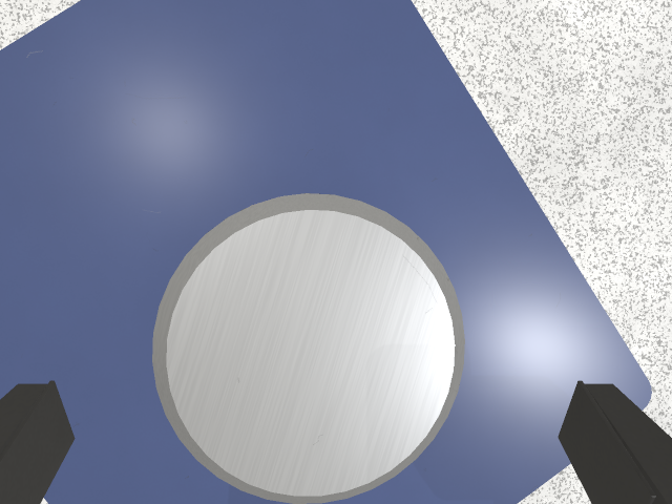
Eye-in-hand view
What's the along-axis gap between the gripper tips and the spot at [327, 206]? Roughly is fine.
0.03 metres.
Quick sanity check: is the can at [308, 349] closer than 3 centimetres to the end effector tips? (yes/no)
Yes.
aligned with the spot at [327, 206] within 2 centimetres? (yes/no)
No.
